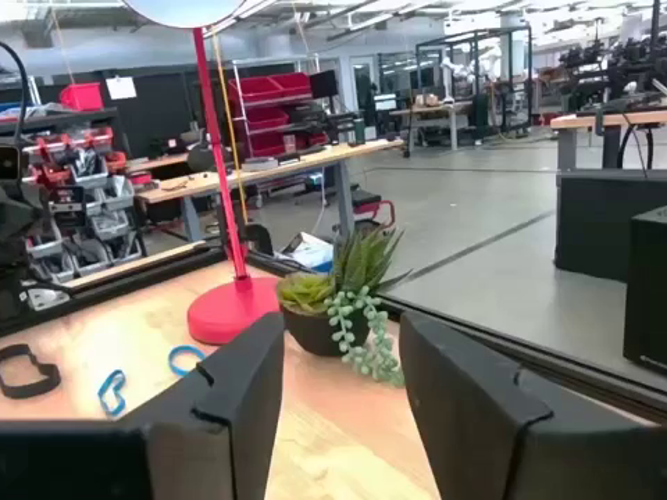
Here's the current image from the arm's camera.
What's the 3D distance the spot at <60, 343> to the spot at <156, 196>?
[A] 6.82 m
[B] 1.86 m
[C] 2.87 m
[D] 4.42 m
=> B
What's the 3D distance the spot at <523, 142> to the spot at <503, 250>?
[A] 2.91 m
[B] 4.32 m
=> A
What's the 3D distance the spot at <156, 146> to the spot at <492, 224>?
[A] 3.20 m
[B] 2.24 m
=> A
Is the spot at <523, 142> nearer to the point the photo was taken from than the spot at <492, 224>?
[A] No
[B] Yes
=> A
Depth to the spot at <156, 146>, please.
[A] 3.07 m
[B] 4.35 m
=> B
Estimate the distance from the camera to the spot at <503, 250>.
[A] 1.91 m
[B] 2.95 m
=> B
